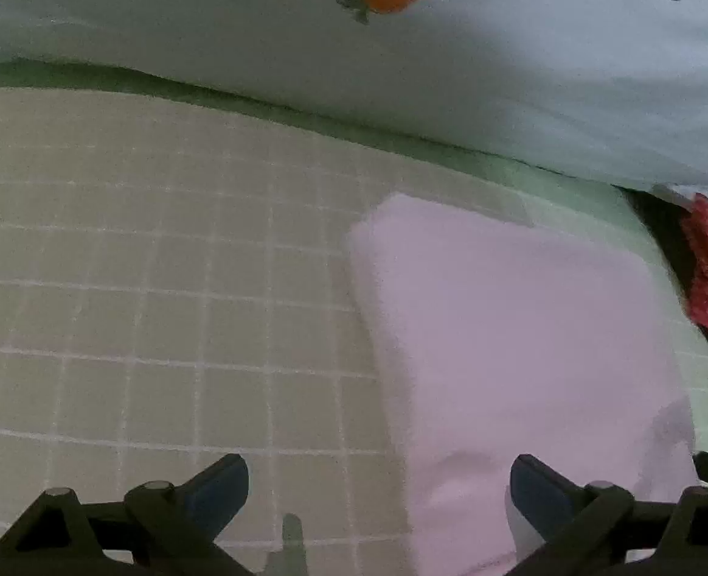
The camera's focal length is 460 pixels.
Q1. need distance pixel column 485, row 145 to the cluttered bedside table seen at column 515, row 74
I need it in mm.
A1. no cluttered bedside table in this image

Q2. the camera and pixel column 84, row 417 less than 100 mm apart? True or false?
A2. false

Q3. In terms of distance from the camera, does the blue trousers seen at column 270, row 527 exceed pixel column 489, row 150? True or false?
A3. no blue trousers in view

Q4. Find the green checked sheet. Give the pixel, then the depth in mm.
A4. column 136, row 276, 249 mm

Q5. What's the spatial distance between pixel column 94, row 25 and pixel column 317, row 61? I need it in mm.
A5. ~216 mm

